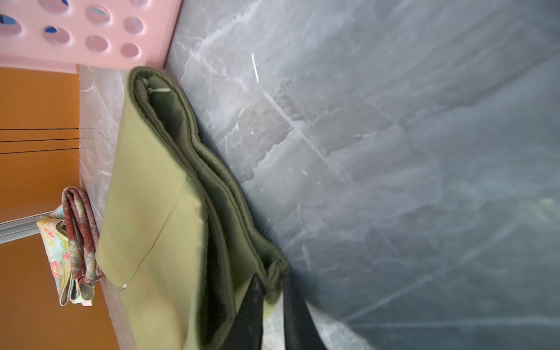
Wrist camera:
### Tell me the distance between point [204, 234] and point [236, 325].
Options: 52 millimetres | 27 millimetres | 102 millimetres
52 millimetres

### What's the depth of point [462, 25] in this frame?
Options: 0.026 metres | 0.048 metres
0.048 metres

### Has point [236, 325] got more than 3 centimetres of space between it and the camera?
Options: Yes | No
Yes

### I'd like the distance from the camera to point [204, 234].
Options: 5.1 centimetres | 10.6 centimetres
10.6 centimetres

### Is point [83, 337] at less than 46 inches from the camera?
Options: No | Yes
Yes

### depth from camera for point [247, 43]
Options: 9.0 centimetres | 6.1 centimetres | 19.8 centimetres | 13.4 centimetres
9.0 centimetres

